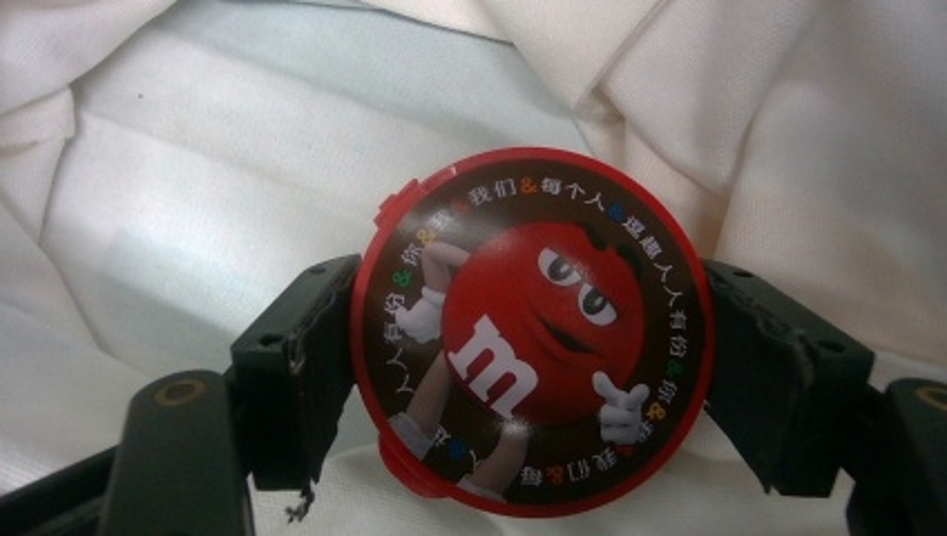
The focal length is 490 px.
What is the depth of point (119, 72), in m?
0.161
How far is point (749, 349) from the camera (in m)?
0.075
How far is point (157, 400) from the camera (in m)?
0.062
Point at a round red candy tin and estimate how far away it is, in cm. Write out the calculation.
Location: (530, 336)
Opposite edges: (351, 331), (711, 331)
Apparent size = 711 - 351 = 360 px
True size: about 6.2 cm
Distance from the camera = focal length * true size / apparent size = 490 * 6.2 / 360 = 8.4 cm
